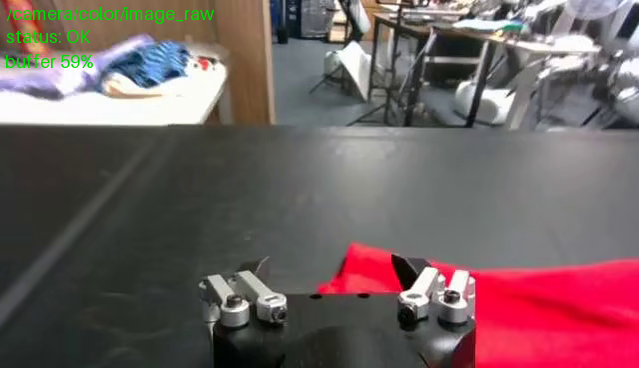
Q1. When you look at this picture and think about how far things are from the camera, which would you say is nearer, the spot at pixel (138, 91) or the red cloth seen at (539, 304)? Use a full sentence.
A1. Of the spot at pixel (138, 91) and the red cloth seen at (539, 304), the camera is closer to the red cloth seen at (539, 304).

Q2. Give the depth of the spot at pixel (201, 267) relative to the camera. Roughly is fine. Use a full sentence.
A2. The range from the camera to the spot at pixel (201, 267) is 301 mm.

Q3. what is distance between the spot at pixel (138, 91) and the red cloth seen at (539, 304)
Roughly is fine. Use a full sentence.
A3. The direct distance between the spot at pixel (138, 91) and the red cloth seen at (539, 304) works out to 756 mm.

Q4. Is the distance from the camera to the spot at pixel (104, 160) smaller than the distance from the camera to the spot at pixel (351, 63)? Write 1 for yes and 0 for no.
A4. 1

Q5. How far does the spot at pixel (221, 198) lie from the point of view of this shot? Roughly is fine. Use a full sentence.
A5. Relative to the camera, the spot at pixel (221, 198) sits at a depth of 394 mm.

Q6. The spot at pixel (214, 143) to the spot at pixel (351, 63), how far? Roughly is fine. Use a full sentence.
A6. A straight line from the spot at pixel (214, 143) to the spot at pixel (351, 63) would be 2794 mm long.

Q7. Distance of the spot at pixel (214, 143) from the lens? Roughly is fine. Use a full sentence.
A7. As far as I can tell, the spot at pixel (214, 143) is 517 mm from the camera.

